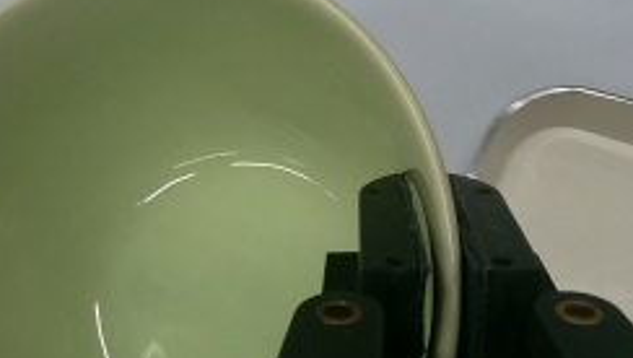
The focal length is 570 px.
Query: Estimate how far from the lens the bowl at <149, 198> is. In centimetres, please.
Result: 18 centimetres
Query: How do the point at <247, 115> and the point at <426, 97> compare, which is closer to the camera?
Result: the point at <247, 115>
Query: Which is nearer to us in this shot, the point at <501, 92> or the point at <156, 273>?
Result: the point at <156, 273>
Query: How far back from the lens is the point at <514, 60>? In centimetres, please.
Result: 22 centimetres
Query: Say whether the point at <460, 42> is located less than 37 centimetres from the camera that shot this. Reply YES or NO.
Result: YES
